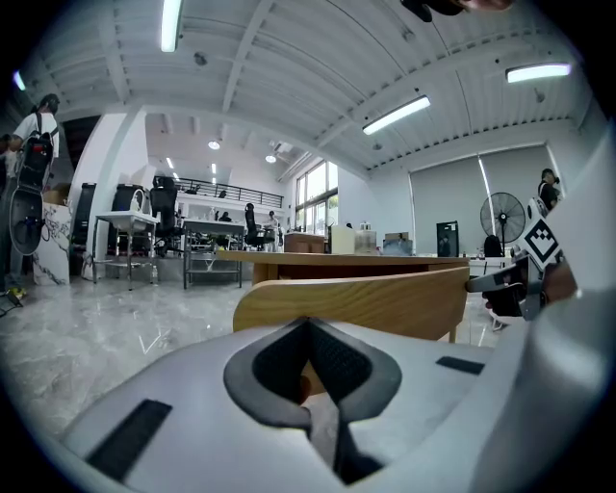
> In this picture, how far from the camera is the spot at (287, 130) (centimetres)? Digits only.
237.6
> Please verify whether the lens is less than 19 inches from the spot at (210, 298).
No.
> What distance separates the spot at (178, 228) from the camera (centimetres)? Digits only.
182.3
